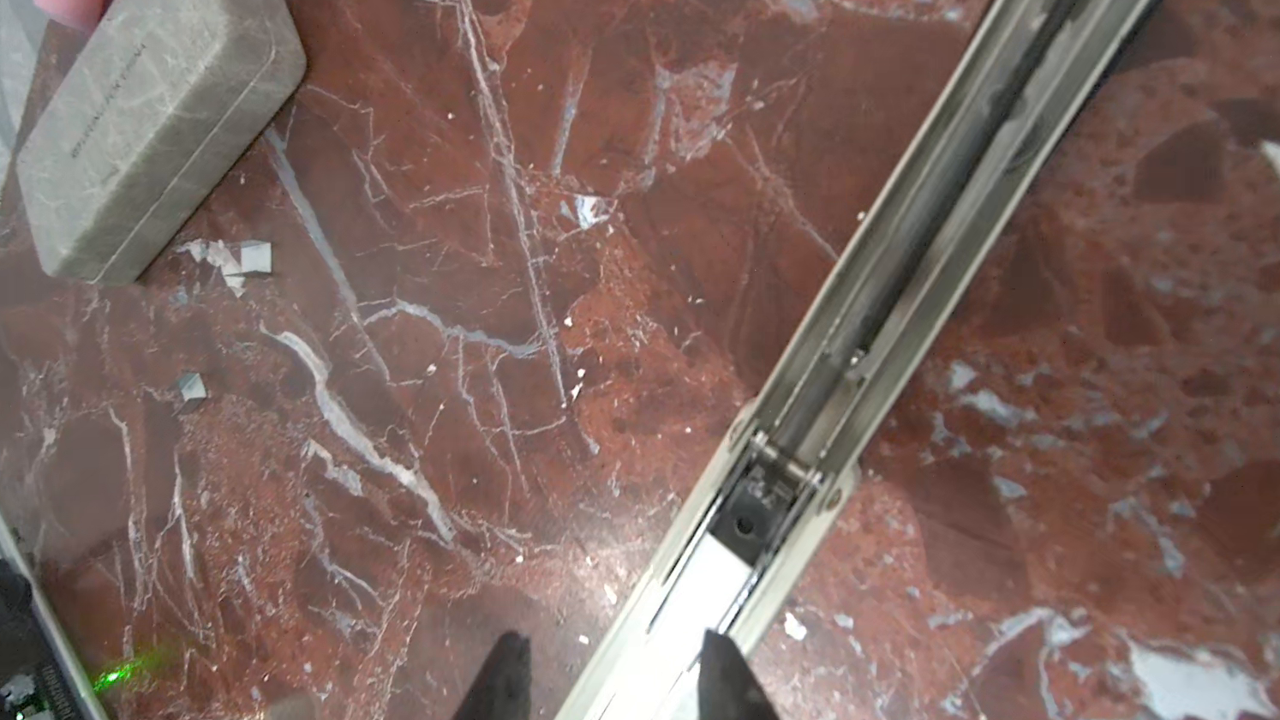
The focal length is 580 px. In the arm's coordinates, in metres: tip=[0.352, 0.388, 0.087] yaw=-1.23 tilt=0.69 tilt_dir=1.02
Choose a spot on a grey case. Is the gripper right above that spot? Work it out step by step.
Grey case: pixel (191, 62)
Spot straight below the gripper: (692, 567)
Offset right in the picture ≈ -0.187 m
Offset up in the picture ≈ 0.149 m
Picture right, in the arm's axes = (cos(yaw), sin(yaw)) = (cos(-1.23), sin(-1.23)) = (0.334, -0.942)
Picture up, in the arm's axes = (-sin(yaw), cos(yaw)) = (0.942, 0.334)
Move = offset right × picture right + offset up × picture up = -0.187 × (0.334, -0.942) + 0.149 × (0.942, 0.334) = (0.078, 0.226) m
Target = tip + move = (0.352, 0.388) + (0.078, 0.226) = (0.430, 0.614) m
Length of the move = √(0.078² + 0.226²) = 0.239 m
Lined up (within 0.02 m)? 0.239 ≥ 0.02, so no
